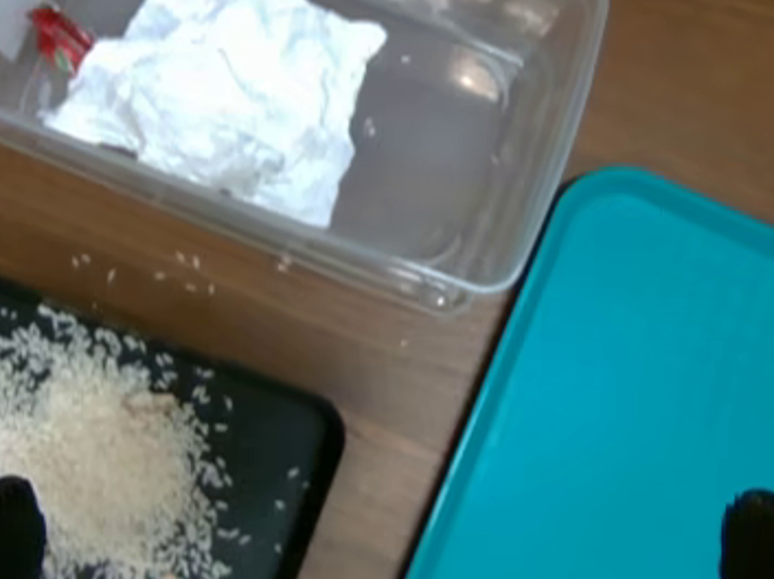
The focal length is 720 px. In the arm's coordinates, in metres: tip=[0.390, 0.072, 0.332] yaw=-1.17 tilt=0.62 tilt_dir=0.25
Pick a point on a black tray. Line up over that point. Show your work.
Black tray: at (279, 446)
Spot straight below the gripper: (321, 410)
Offset right in the image: about -0.024 m
Offset up in the image: about -0.021 m
Image right, in the arm's axes = (cos(yaw), sin(yaw)) = (cos(-1.17), sin(-1.17)) = (0.390, -0.921)
Image up, in the arm's axes = (-sin(yaw), cos(yaw)) = (0.921, 0.390)
Move = offset right * image right + offset up * image up = -0.024 * (0.390, -0.921) + (-0.021) * (0.921, 0.390) = (-0.029, 0.014) m
Goal = tip + move = (0.390, 0.072) + (-0.029, 0.014) = (0.361, 0.086) m
Distance to move = sqrt((-0.029)^2 + 0.014^2) = 0.032 m
Lined up to begin with (within 0.02 m)? 0.032 >= 0.02, so no
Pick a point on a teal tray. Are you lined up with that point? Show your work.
Teal tray: at (722, 365)
Spot straight below the gripper: (321, 410)
Offset right in the image: about 0.254 m
Offset up in the image: about 0.029 m
Image right, in the arm's axes = (cos(yaw), sin(yaw)) = (cos(-1.17), sin(-1.17)) = (0.390, -0.921)
Image up, in the arm's axes = (-sin(yaw), cos(yaw)) = (0.921, 0.390)
Move = offset right * image right + offset up * image up = 0.254 * (0.390, -0.921) + 0.029 * (0.921, 0.390) = (0.126, -0.223) m
Goal = tip + move = (0.390, 0.072) + (0.126, -0.223) = (0.516, -0.151) m
Distance to move = sqrt(0.126^2 + (-0.223)^2) = 0.256 m
Lined up (within 0.02 m)? 0.256 >= 0.02, so no
